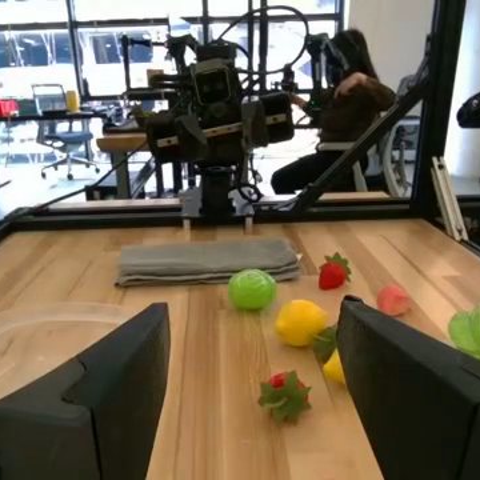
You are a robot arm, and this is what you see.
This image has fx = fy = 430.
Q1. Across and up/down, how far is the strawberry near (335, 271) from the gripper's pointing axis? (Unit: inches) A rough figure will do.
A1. Go 5 in right and 6 in down.

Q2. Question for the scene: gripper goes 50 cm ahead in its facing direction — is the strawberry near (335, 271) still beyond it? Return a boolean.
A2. false

